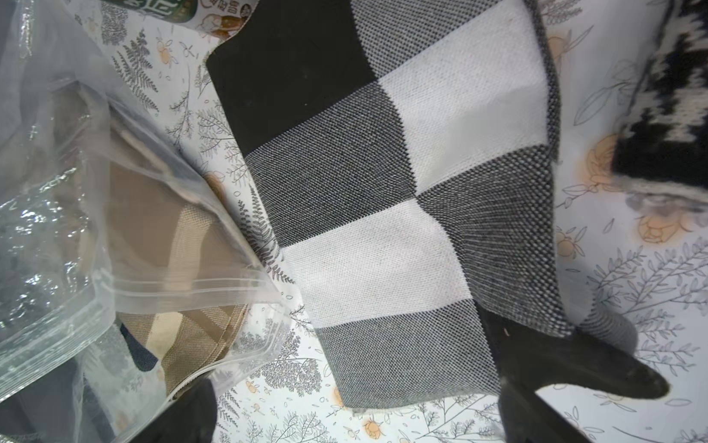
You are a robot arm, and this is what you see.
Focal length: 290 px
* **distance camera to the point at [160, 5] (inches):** 7
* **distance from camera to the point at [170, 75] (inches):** 11
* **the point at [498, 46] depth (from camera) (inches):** 5
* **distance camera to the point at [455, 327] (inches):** 8
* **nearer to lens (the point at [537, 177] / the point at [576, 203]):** point at [537, 177]
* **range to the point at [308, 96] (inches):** 8
